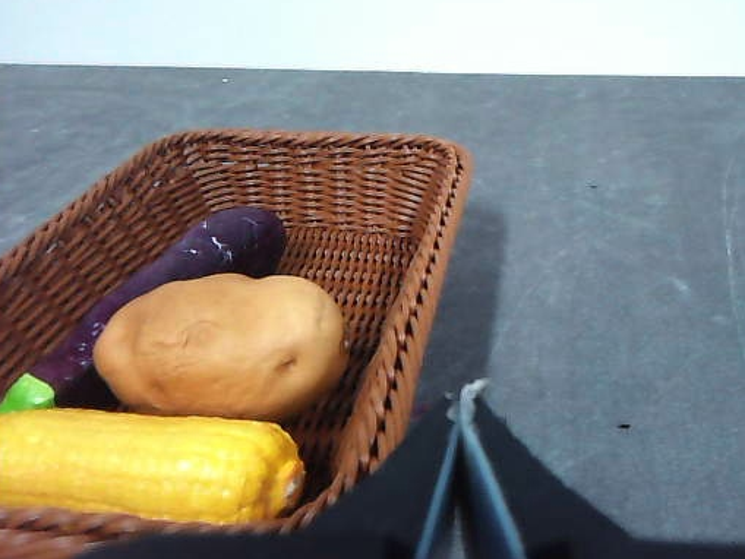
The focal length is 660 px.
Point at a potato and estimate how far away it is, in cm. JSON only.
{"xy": [230, 346], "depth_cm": 23.9}
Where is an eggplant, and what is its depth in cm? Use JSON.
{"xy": [243, 239], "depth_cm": 32.9}
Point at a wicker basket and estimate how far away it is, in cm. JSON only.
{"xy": [366, 204], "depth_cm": 40.4}
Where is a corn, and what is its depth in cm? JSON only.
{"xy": [211, 470], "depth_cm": 20.5}
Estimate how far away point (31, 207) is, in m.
0.458
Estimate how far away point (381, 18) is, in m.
0.682
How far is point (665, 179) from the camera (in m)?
0.502
